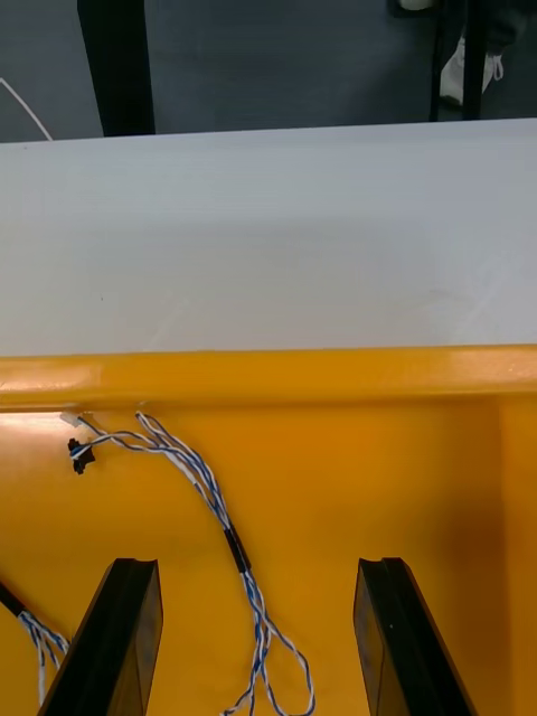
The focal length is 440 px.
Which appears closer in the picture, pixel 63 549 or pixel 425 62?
pixel 63 549

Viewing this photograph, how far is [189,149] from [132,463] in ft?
0.499

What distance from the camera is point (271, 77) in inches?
38.13

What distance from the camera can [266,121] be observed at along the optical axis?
959 mm

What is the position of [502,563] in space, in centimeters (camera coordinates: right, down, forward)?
(10.8, 9.1, 19.4)

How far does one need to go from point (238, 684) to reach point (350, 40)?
117.6cm

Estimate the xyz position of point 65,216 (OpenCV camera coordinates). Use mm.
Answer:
(-94, -68, 212)

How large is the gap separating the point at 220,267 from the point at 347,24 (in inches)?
42.02

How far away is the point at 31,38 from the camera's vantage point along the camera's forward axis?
1013mm

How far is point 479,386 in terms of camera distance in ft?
0.432

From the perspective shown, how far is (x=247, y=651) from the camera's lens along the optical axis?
19.1cm

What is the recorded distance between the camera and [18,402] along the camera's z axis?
138 millimetres

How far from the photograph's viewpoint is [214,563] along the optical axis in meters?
0.194

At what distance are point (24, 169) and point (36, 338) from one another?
85mm

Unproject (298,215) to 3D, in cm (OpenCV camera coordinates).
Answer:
(1.9, -6.8, 21.0)

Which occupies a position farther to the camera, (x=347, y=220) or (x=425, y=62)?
(x=425, y=62)

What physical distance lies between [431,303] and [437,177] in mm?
62

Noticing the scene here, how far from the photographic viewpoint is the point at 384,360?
5.26 inches

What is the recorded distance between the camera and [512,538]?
7.54 inches

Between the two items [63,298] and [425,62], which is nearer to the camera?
[63,298]

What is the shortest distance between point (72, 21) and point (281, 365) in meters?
1.258
